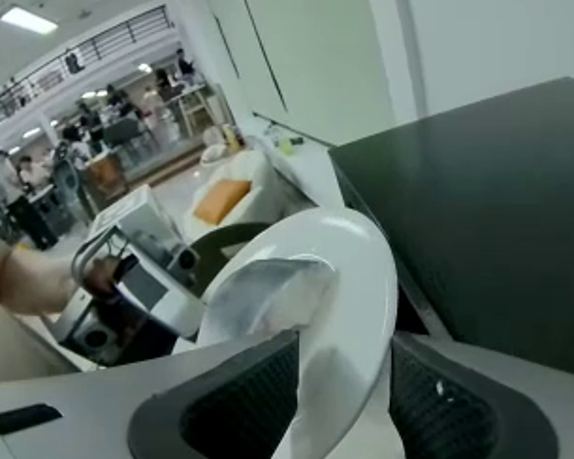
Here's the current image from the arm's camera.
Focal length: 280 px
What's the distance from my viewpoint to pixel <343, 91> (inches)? 40.5 inches
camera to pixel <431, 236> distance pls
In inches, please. 5.7 inches
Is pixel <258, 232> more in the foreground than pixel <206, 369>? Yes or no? no
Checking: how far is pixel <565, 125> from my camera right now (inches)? 6.6 inches
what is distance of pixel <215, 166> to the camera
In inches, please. 101.9 inches
